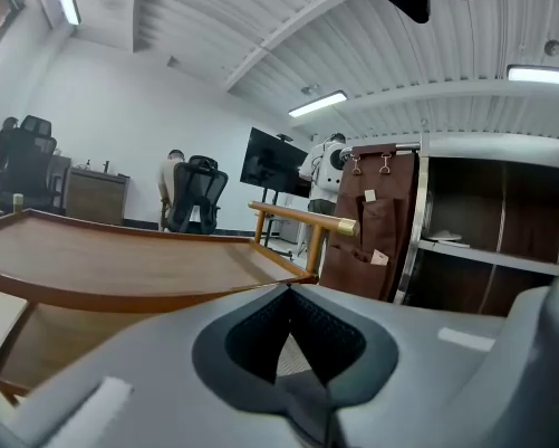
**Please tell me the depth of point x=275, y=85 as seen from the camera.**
Roughly 2.38 m.

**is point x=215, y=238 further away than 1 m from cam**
No.

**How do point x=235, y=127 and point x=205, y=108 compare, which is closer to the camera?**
Point x=205, y=108.

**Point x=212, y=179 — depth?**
Roughly 1.51 m.

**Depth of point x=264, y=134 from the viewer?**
Roughly 1.93 m.

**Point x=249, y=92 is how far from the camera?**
Roughly 2.66 m.

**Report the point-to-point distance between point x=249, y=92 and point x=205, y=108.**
Roughly 0.95 m.

